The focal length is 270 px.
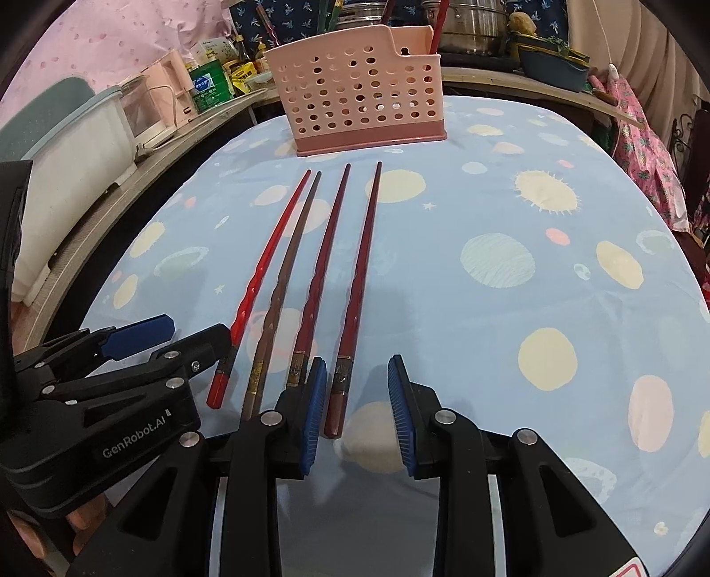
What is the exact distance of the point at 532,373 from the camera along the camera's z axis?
0.110m

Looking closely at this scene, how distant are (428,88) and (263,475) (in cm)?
33.6

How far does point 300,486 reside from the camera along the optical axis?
0.101 meters

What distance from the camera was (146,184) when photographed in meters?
0.302

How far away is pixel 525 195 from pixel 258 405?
0.244 meters

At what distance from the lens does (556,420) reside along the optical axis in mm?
93

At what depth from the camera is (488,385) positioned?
0.372 ft

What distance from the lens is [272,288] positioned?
17.6 cm

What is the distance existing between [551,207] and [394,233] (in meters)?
0.136

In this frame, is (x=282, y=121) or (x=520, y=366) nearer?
(x=520, y=366)

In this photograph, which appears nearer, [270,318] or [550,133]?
[270,318]

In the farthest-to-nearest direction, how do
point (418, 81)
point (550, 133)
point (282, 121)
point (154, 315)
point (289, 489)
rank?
point (282, 121) > point (550, 133) > point (418, 81) > point (154, 315) > point (289, 489)

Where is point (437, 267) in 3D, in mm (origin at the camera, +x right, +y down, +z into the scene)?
(48, -18, 160)

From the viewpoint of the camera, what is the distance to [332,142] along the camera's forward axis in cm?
28.6

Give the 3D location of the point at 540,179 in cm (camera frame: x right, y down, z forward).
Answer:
(17.2, -11.1, 19.8)

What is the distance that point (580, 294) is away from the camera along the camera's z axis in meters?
0.126

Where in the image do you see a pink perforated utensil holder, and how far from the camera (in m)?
[362, 87], 0.228 m

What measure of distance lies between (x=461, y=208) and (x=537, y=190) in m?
0.083
